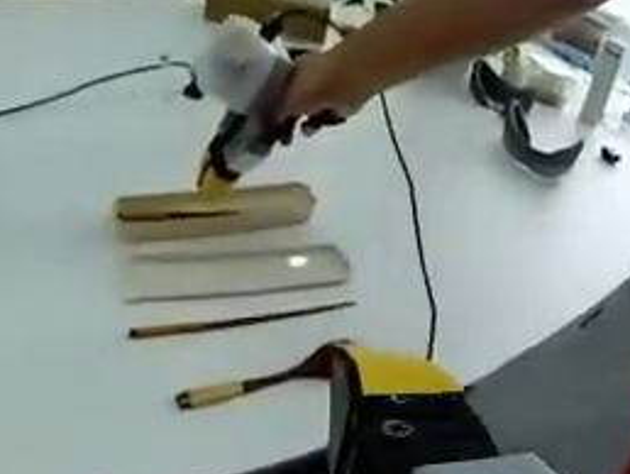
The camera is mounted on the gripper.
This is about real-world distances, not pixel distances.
Say how far point column 230, row 463 is from point column 404, row 340. Roughly is fine.
Answer: 9 inches.
Say how far point column 50, row 265 is from point column 496, row 182. Roughly is fine.
Answer: 27 inches.
Say how far point column 67, row 465 is from point column 108, row 37. Roughly is fine.
Answer: 34 inches.
From the camera, how far is point column 1, row 470? Roughly is fine.
Answer: 12 inches.
Check if point column 496, row 182 is closer to camera than point column 67, row 465. Yes or no?
Answer: No.
camera to point column 404, row 340 distance pls
Roughly is fine.
Answer: 21 inches.
For this image, determine the depth of point column 108, row 37. Roughly is fine.
Answer: 36 inches.
